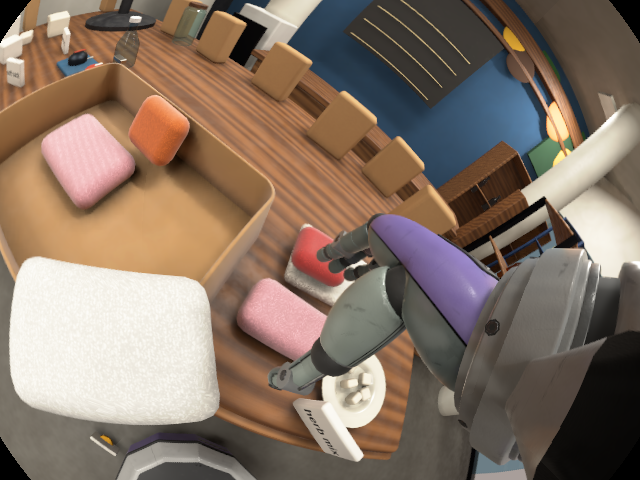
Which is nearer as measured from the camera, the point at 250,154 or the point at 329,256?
the point at 329,256

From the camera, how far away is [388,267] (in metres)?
0.089

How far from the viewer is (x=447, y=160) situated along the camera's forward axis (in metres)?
2.559

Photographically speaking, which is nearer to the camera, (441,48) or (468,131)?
(441,48)

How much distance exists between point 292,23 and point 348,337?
7.026ft

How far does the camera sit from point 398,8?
129.5cm

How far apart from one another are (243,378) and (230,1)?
3.719 metres

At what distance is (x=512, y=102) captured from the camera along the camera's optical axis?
170.6 cm

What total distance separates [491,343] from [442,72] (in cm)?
263.5

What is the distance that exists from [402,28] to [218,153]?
2.451 metres

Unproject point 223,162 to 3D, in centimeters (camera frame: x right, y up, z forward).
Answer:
(-16.9, 13.6, 35.7)

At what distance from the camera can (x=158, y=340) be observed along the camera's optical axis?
4.86 inches

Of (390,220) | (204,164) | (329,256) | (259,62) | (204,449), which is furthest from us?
(259,62)

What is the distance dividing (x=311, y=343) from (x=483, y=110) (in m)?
3.138

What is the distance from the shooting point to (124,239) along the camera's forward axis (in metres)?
0.262

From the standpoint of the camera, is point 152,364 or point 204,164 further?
point 204,164

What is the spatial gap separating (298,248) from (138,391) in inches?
13.26

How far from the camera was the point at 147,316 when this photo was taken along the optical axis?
0.414 feet

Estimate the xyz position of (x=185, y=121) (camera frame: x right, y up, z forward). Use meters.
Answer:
(-0.216, 0.190, 0.284)

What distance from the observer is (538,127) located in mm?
1706

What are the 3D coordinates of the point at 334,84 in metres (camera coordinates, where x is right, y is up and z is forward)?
(0.183, 1.959, 2.386)

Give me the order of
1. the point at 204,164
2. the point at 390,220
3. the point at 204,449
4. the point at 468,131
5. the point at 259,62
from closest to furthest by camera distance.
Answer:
the point at 390,220, the point at 204,164, the point at 204,449, the point at 259,62, the point at 468,131

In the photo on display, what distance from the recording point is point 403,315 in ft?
0.234
